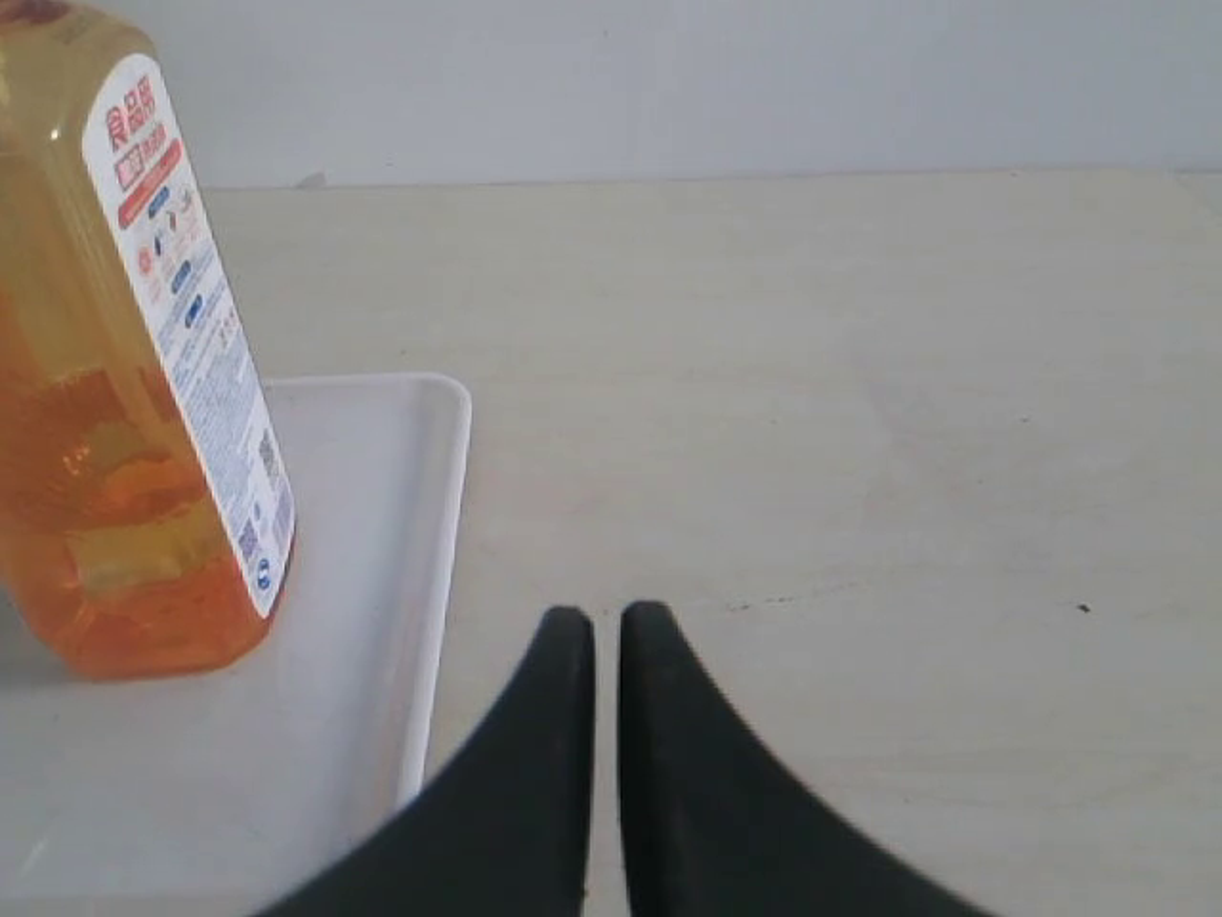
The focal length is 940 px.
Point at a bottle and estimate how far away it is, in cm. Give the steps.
Location: (149, 520)
Endpoints: (147, 39), (147, 675)
Size in the image = 675 - 39 = 636 px
Real size ≈ 19.9 cm
Depth = focal length × real size / size in the image = 940 × 19.9 / 636 = 29.4 cm
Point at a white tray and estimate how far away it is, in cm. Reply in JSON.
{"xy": [197, 793], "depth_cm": 28.9}
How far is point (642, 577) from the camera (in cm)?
35.7
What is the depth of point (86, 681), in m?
0.32
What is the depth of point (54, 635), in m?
0.30
